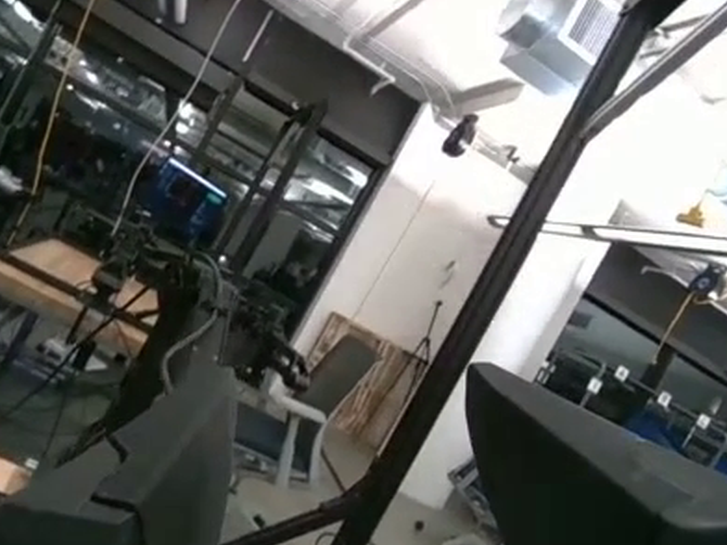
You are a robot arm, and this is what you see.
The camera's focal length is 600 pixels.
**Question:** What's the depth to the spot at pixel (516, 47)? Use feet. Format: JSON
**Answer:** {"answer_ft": 9.6}

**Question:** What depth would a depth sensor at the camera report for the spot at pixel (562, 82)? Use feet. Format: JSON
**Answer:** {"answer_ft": 9.8}

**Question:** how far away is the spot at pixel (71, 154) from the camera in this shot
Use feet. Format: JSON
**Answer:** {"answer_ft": 12.9}

